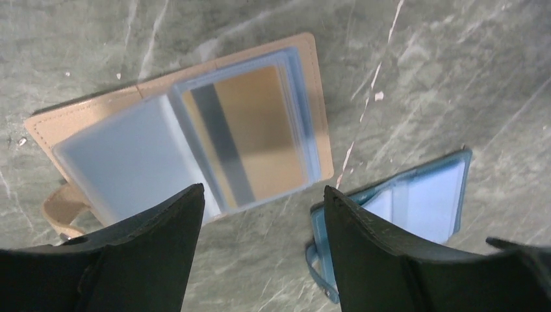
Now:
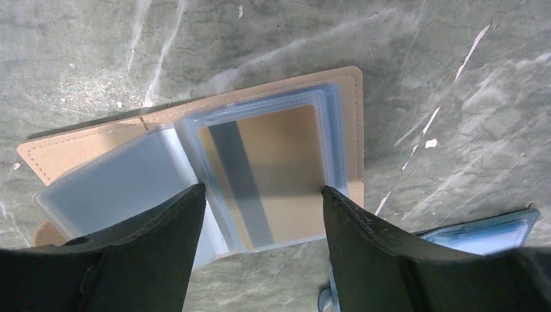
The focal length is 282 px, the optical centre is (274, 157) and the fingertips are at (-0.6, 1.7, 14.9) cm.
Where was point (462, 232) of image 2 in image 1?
[416, 175]
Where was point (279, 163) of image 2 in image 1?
[252, 120]
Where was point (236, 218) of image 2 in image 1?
[221, 178]
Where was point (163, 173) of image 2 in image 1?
[157, 136]
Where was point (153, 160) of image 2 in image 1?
[150, 125]
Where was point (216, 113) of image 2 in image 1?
[199, 78]
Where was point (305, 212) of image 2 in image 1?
[281, 167]
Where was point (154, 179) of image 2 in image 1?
[150, 141]
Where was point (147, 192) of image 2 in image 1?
[147, 155]
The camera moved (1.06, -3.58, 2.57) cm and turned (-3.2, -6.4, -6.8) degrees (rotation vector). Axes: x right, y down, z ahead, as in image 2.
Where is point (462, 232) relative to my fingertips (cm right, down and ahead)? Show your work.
In image 1: (416, 175)
Lens distortion: small
With the camera's turn undone = (416, 175) rotated by (3.2, 6.4, 6.8) degrees = (455, 180)
Parallax in y = 180 - 232 = -52 px
Pixels from centre = 180 - 157 = 23 px
Depth = (focal length * move down - pixels from centre * move ahead) / parallax = (282 * (-3.58) - 23 * 2.57) / (-52) = (-1009.56 - 59.11) / (-52) = -1068.67 / (-52) = 20.6 cm
Right of the camera ≈ 13.9 cm
Down from the camera ≈ 5.5 cm
Offset = (right, down, depth) - fingertips = (13.9, 5.5, 20.6) - (-0.6, 1.7, 14.9) = (14.5, 3.8, 5.7) cm
Between the fingers? no
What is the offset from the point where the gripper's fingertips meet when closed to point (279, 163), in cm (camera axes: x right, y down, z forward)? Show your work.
In image 1: (252, 120)
Lens distortion: small
With the camera's turn undone = (252, 120) rotated by (3.2, 6.4, 6.8) degrees = (289, 103)
Parallax in y = 103 - 163 = -60 px
Pixels from centre = 103 - 157 = -54 px
Depth = (focal length * move down - pixels from centre * move ahead) / parallax = (282 * (-3.58) - (-54) * 2.57) / (-60) = (-1009.56 - (-138.78)) / (-60) = -870.78 / (-60) = 14.5 cm
Right of the camera = (x - centre x) * depth / focal length = (279 - 274) * 14.5 / 282 = 0.3 cm
Down from the camera = (y - centre y) * depth / focal length = (163 - 157) * 14.5 / 282 = 0.3 cm
Offset = (right, down, depth) - fingertips = (0.3, 0.3, 14.5) - (-0.6, 1.7, 14.9) = (0.9, -1.4, -0.4) cm
Between the fingers? maybe
